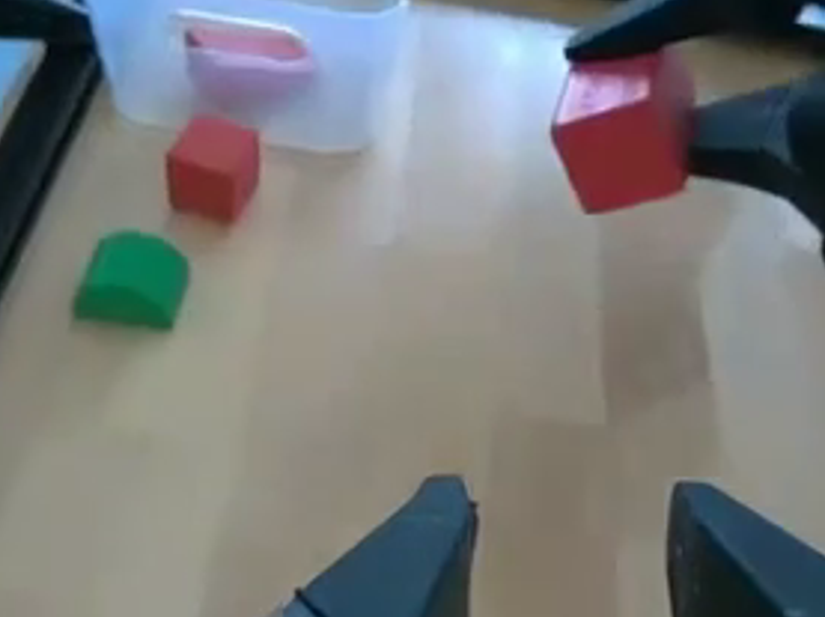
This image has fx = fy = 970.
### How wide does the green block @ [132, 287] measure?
around 37 millimetres

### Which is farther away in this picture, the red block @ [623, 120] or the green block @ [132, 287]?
the green block

